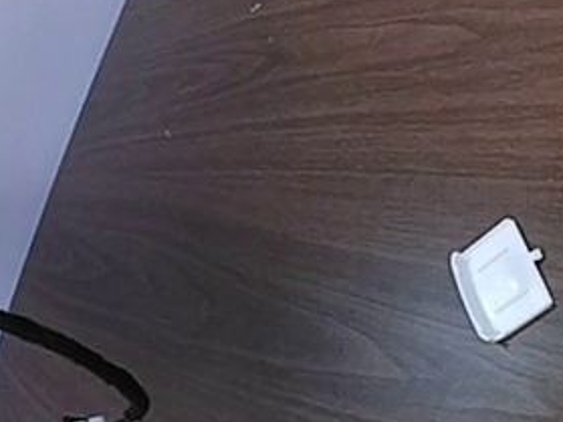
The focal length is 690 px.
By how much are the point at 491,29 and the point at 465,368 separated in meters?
0.18

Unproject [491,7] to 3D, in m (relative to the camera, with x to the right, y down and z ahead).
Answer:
(0.118, -0.113, 0.360)

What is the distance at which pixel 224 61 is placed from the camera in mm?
582

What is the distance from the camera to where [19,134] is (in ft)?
2.80

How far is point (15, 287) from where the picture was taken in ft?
2.81

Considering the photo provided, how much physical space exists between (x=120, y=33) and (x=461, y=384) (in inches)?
27.14

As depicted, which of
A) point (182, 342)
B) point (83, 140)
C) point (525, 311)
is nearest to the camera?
point (525, 311)

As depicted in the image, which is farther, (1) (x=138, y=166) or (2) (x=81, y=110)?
(2) (x=81, y=110)

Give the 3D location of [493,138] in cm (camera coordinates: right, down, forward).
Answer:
(10.6, -3.6, 33.0)

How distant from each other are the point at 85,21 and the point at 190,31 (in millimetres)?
311

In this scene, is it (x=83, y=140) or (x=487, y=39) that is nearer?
(x=487, y=39)

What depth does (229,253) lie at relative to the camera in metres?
0.47

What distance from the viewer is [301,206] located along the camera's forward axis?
1.410 ft

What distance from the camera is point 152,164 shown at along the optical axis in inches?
24.33

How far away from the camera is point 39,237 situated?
79.3 centimetres

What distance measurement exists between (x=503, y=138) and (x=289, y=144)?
6.83 inches

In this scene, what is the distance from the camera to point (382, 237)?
366 millimetres

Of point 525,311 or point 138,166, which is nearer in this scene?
point 525,311

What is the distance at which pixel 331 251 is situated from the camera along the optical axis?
0.39 metres

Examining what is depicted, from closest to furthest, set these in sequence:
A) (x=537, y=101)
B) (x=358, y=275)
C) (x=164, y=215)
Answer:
1. (x=537, y=101)
2. (x=358, y=275)
3. (x=164, y=215)

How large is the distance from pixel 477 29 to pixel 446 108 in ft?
0.16

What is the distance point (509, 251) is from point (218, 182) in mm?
266

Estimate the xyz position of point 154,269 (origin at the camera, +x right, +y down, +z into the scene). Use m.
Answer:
(-0.102, 0.047, 0.543)
